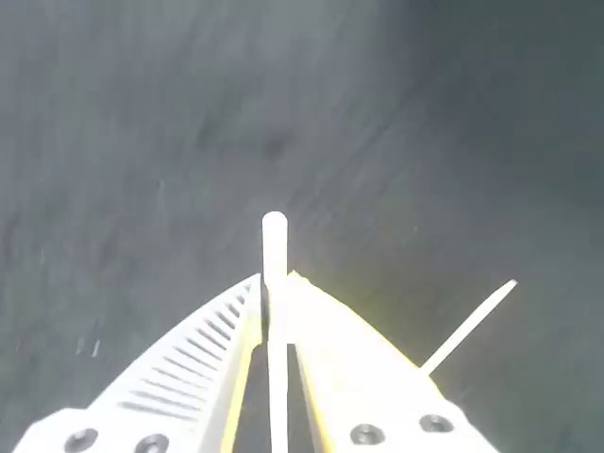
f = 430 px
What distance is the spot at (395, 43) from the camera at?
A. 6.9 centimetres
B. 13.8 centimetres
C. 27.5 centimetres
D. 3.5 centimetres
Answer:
C
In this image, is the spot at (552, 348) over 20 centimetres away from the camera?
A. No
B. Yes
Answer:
B
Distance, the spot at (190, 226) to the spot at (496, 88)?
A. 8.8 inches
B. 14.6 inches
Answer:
A
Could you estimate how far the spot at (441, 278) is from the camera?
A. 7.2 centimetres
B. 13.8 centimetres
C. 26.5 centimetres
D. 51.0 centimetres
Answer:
C
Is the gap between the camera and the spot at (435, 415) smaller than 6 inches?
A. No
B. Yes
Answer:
B
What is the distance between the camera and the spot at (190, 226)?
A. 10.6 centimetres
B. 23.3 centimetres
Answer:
B
